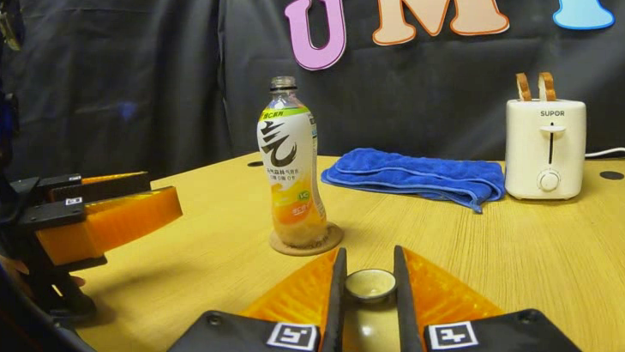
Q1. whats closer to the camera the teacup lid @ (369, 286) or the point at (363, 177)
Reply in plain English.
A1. the teacup lid @ (369, 286)

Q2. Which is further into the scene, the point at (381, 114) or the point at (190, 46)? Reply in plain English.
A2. The point at (190, 46) is further.

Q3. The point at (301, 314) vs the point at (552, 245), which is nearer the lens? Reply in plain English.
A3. I'd say the point at (301, 314).

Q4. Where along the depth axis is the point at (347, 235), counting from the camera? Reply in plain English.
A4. Close to 35.2 cm.

